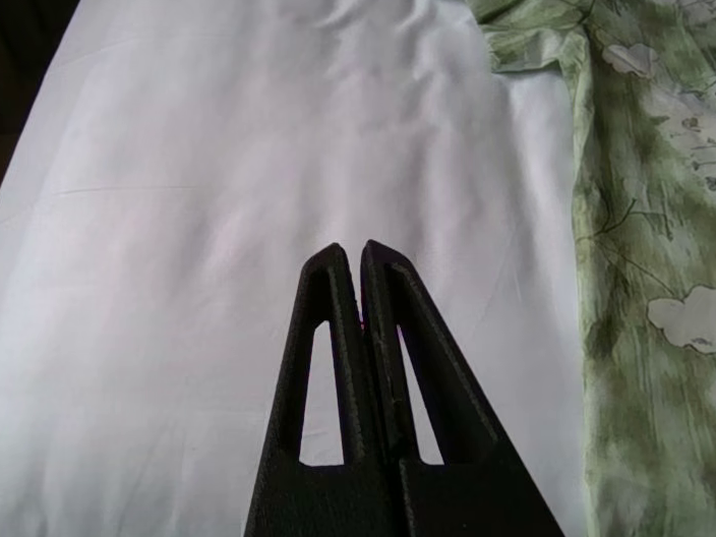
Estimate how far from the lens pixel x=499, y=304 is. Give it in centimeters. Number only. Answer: 36.5
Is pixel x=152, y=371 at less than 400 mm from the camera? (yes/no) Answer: Yes
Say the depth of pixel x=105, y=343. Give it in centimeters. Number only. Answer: 32.8
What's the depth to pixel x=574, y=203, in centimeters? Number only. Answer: 39.9
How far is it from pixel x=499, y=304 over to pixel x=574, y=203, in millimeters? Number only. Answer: 82
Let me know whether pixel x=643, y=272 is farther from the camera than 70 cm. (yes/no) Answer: No
